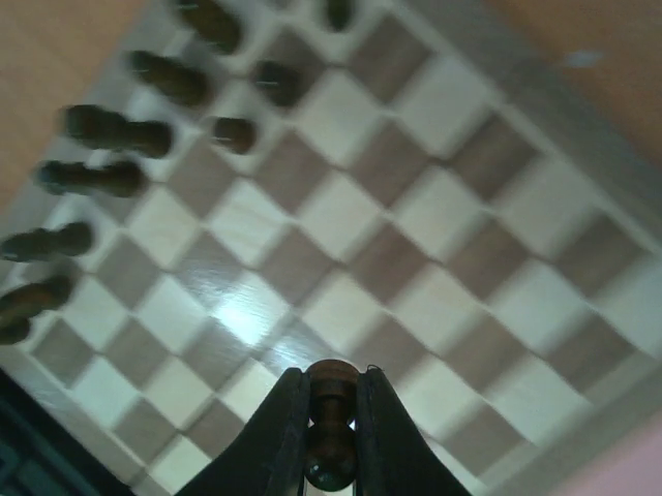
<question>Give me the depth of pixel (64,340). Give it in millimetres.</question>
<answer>~211 millimetres</answer>
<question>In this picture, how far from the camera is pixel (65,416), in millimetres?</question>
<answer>~219 millimetres</answer>
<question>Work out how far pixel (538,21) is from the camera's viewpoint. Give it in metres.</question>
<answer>~0.175 metres</answer>
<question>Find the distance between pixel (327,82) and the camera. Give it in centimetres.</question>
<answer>~17.0 centimetres</answer>
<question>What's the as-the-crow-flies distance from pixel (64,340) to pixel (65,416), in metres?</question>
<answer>~0.045 metres</answer>
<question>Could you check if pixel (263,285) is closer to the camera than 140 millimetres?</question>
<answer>no</answer>
